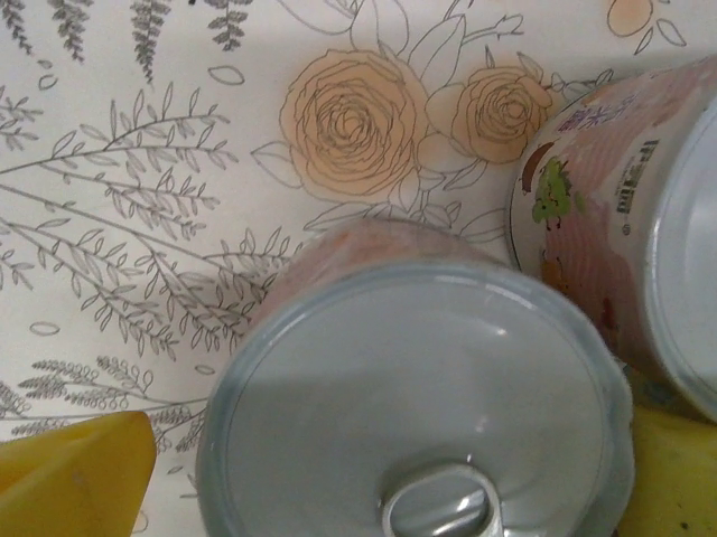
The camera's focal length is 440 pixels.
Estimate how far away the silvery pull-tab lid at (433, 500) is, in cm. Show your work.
True size ≈ 2.0 cm
Edge pixels: (383, 500), (499, 500)
Size in pixels = 499 - 383 = 116 px
Distance from the camera = focal length * true size / size in pixels = 440 * 2.0 / 116 = 7.6 cm
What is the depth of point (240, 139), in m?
0.12
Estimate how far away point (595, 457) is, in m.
0.08
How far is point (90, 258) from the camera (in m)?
0.12
